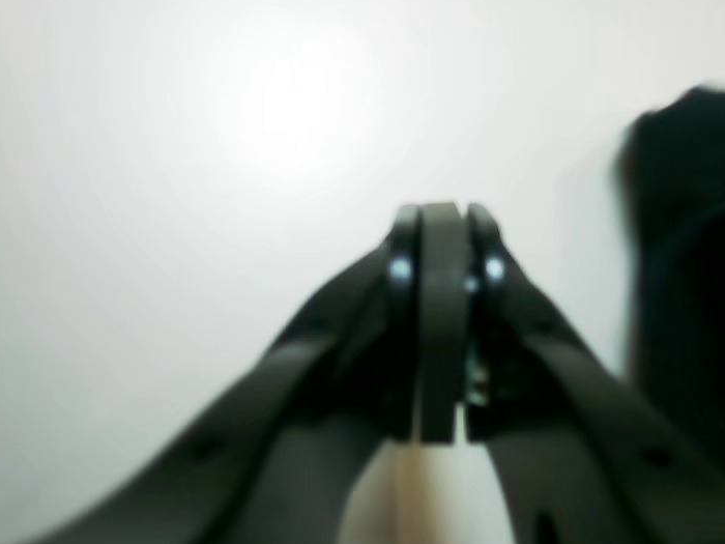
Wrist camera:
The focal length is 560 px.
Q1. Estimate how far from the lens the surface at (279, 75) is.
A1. ~18.3 cm.

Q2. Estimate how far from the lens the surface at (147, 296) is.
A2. ~16.8 cm.

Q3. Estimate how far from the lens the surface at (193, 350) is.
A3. ~16.7 cm.

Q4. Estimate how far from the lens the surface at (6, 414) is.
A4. ~16.0 cm.

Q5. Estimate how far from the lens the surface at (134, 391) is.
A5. ~16.4 cm.

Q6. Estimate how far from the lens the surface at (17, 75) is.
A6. ~17.6 cm.

